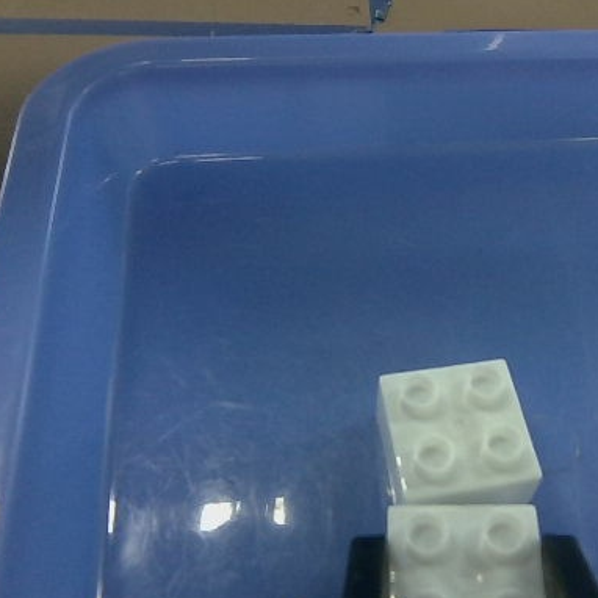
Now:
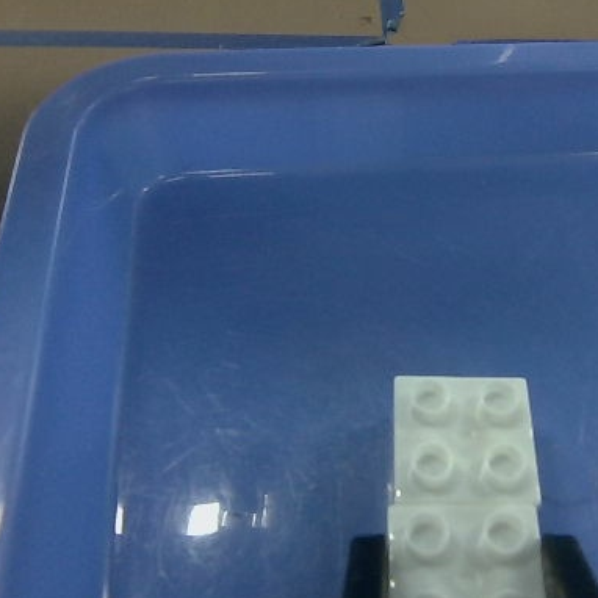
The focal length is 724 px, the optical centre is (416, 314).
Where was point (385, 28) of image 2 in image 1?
[373, 18]
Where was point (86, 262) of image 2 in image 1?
[82, 241]
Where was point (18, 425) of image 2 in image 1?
[18, 394]
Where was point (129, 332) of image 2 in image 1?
[123, 310]
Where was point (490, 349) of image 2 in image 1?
[475, 327]
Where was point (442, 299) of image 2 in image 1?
[428, 279]
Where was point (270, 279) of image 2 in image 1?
[261, 260]
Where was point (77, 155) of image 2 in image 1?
[72, 138]
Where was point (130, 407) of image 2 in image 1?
[126, 382]
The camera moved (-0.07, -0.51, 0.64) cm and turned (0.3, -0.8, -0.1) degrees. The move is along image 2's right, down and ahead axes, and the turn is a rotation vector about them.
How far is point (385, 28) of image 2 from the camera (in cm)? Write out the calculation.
Same point in image 1: (373, 18)
Lens distortion: small
Corrected for the turn = (373, 18) rotated by (-0.3, 0.8, 0.1) degrees = (384, 23)
Shift in y = 23 − 28 = -5 px, too small to triangulate
Estimated depth ≈ 29.3 cm
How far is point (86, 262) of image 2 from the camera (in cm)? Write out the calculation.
Same point in image 1: (82, 241)
Lens distortion: small
Corrected for the turn = (82, 241) rotated by (-0.3, 0.8, 0.1) degrees = (94, 245)
Shift in y = 245 − 262 = -17 px
Pixels from centre = 245 − 314 = -69 px
Depth = (focal length × move down − pixels from centre × move ahead) ÷ shift = (724 × (-0.51) − (-69) × 0.64) ÷ (-17) = (-369.24 − (-44.16)) ÷ (-17) = -325.08 ÷ (-17) = 19.1 cm
